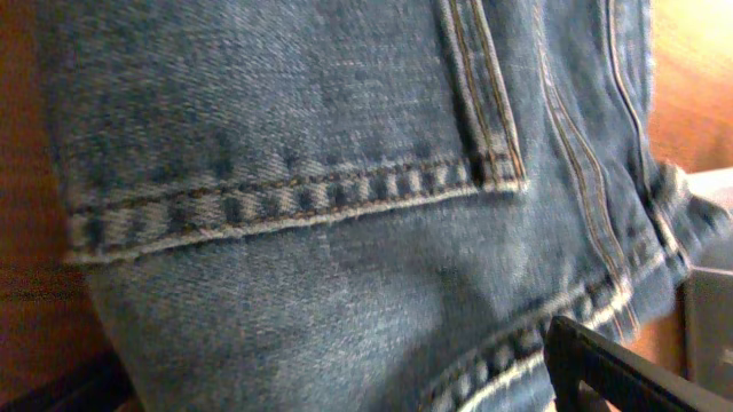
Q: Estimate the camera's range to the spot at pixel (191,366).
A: 7.5 centimeters
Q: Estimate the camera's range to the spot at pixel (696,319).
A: 26.6 centimeters
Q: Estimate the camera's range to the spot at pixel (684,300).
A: 27.9 centimeters
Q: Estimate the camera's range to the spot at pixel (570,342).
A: 8.4 centimeters
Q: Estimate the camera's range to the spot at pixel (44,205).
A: 8.6 centimeters
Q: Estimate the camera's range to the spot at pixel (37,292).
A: 8.5 centimeters
